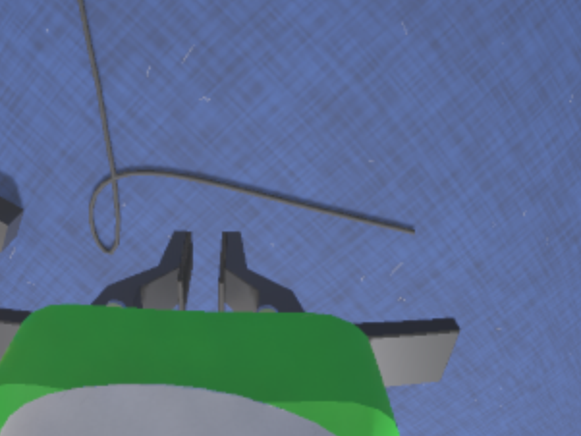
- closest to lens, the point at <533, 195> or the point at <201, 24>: The point at <201, 24>
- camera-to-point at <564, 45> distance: 24.6 cm
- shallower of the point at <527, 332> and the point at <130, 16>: The point at <130, 16>
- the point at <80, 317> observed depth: 8.3 cm
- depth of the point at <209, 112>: 25.3 cm
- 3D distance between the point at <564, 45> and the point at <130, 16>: 27.5 cm
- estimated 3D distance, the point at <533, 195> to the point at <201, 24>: 25.0 cm
